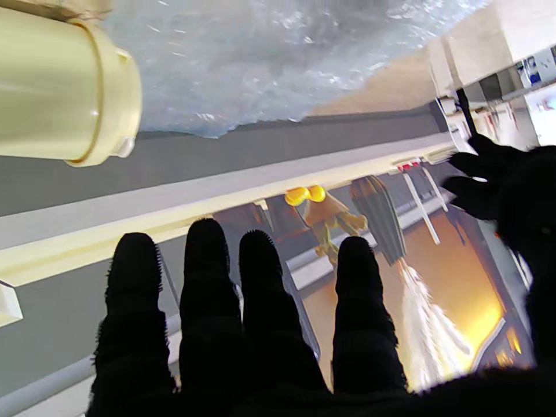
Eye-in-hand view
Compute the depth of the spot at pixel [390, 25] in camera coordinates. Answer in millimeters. 343
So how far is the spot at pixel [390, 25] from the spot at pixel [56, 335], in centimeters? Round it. 47
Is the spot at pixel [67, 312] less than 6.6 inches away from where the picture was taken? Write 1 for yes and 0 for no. 0
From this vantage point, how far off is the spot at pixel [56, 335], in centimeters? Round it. 30
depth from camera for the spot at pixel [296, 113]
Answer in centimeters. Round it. 57
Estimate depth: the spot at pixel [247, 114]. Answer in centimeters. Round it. 49
